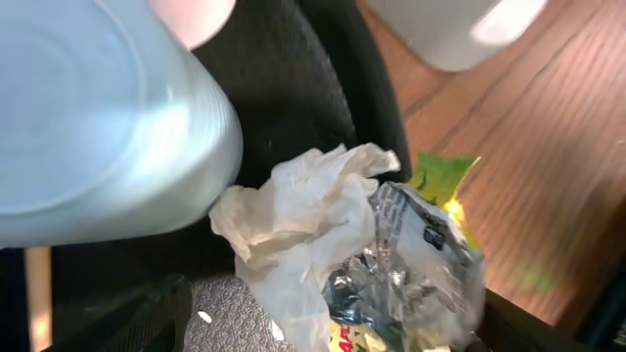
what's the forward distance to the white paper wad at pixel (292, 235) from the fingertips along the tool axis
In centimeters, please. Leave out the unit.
2.6
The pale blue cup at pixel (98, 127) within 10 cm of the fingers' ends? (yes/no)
yes
